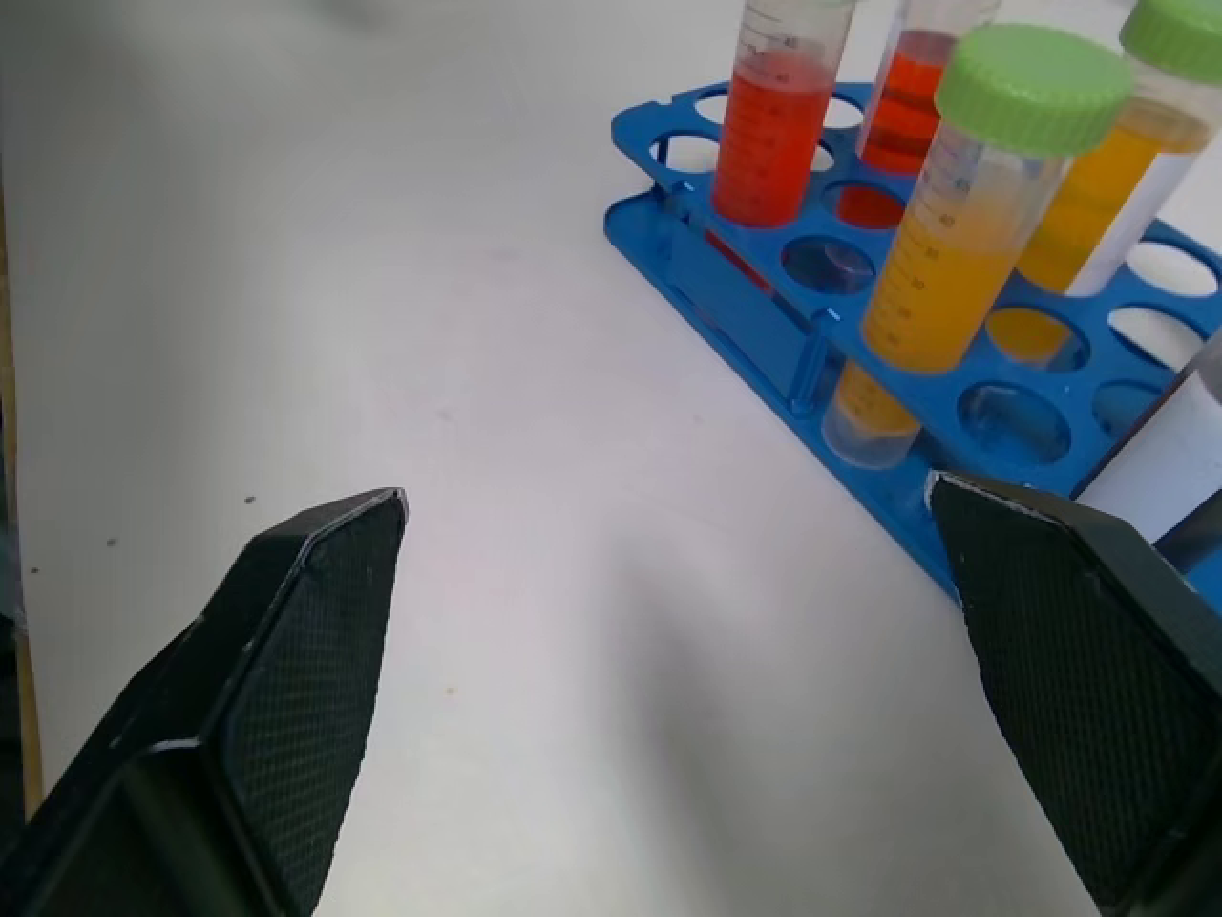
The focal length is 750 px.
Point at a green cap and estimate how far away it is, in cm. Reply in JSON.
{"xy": [1033, 90], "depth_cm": 13.6}
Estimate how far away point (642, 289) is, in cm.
28.0
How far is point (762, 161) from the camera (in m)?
0.219
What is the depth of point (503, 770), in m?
0.176
